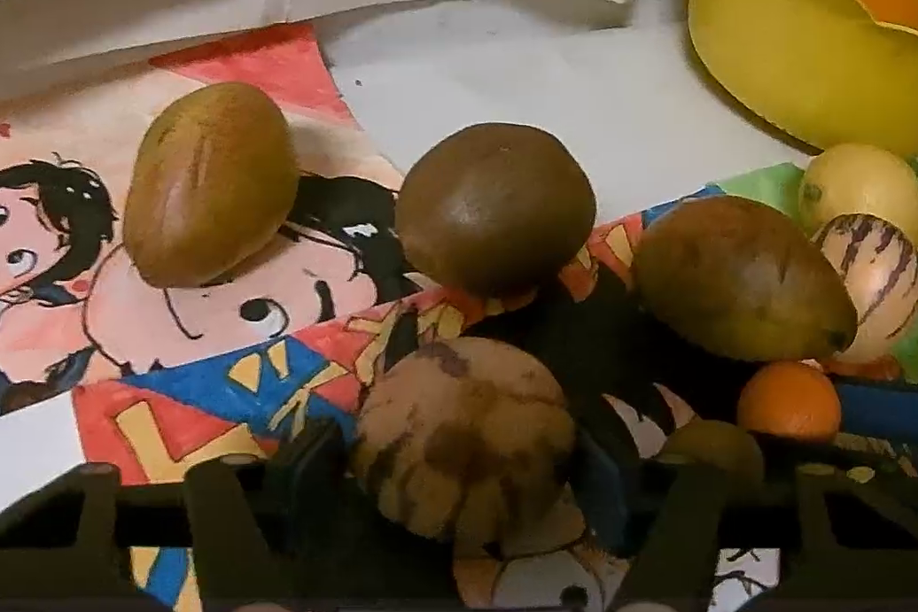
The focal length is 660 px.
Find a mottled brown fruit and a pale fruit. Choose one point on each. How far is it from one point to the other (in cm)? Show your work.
Mottled brown fruit: at (494, 210), depth ≈ 19.2 cm
Pale fruit: at (854, 178), depth ≈ 22.2 cm
Gap across the image ≈ 14.6 cm
Depth gap = 22.2 - 19.2 = 3.0 cm
Distance = √(gap across the image² + depth gap²) = √(14.6² + 3.0²) = 14.9 cm
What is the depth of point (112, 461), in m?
0.149
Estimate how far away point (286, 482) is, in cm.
10.3
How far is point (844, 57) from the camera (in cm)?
24.8
